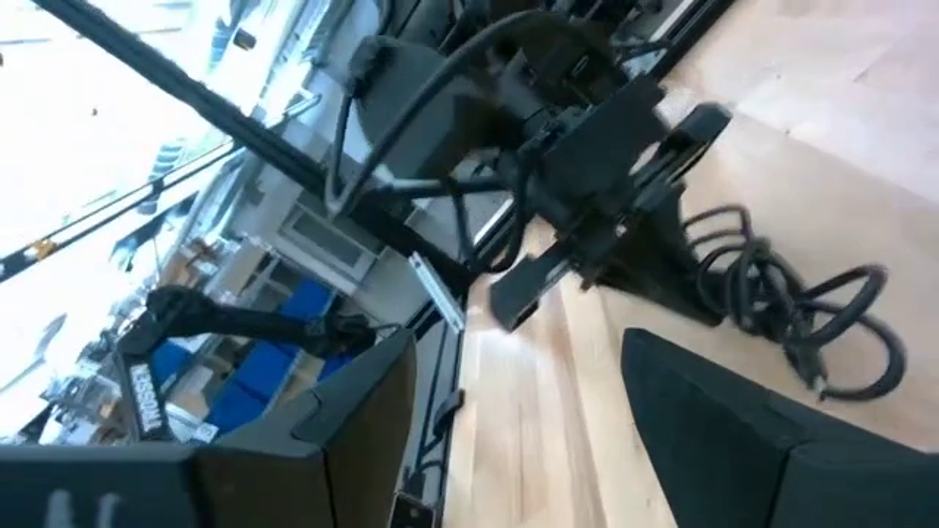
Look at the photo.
- the coil at 793,310 L/R of the gripper: Right.
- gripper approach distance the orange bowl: Not visible.
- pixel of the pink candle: Not found.
